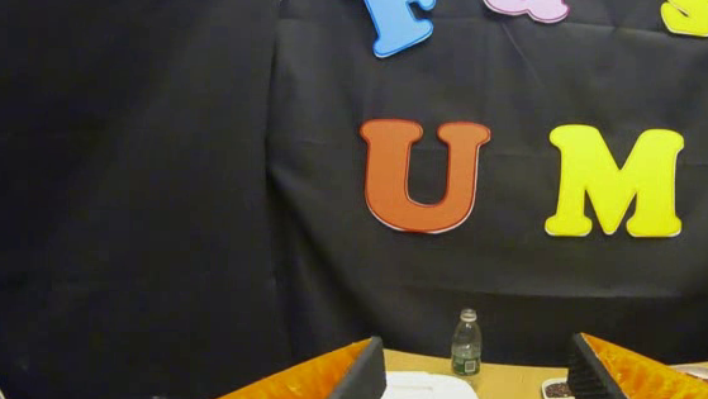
Is the gap between the camera and the small bottle @ (466, 343) smaller than 50 cm?

no

How far does pixel (328, 23) lie from the point of view of this shot, in centimetres?

approx. 101.2 cm

Say the depth of pixel (508, 126). (in centimetres)

approx. 84.1 cm

